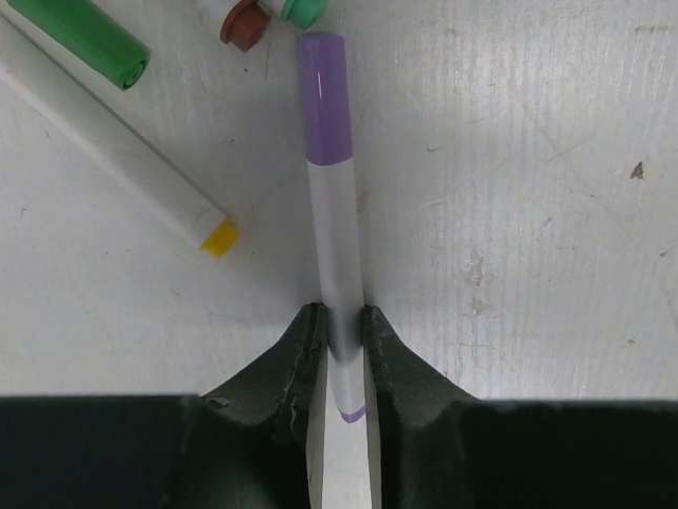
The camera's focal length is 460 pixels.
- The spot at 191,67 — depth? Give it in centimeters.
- 12.1 cm
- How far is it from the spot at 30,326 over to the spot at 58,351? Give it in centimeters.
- 1.3 cm
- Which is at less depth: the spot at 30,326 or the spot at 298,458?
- the spot at 298,458
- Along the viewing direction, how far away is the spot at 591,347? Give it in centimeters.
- 15.3 cm
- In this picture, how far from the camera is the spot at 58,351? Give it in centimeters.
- 16.6 cm
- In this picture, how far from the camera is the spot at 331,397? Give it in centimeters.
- 16.9 cm
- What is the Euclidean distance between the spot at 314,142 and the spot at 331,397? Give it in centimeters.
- 9.5 cm
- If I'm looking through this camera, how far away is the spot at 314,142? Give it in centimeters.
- 11.9 cm
